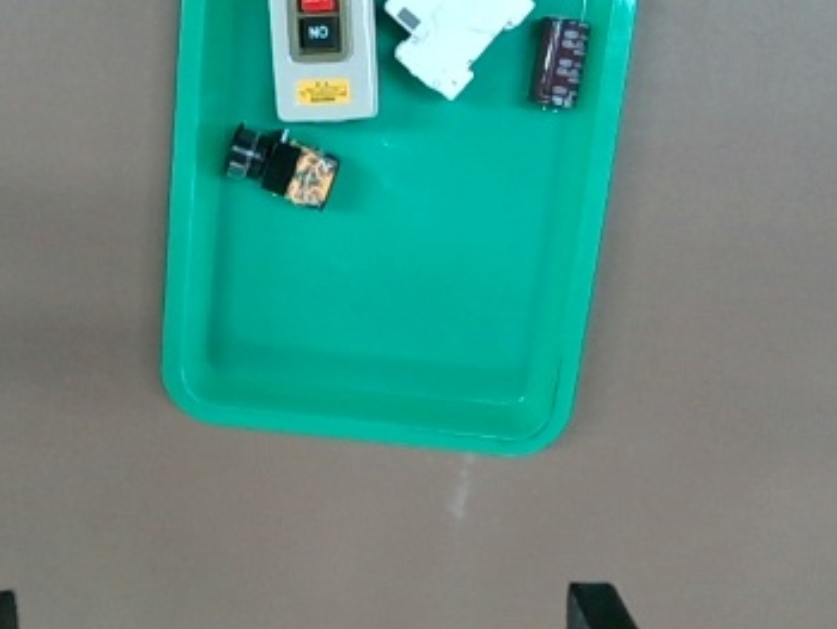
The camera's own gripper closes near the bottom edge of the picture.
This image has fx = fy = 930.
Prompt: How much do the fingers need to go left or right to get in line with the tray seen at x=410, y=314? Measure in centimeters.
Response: Right by 4.4cm.

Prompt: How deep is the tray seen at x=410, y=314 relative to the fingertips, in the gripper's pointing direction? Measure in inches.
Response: 17.4in.

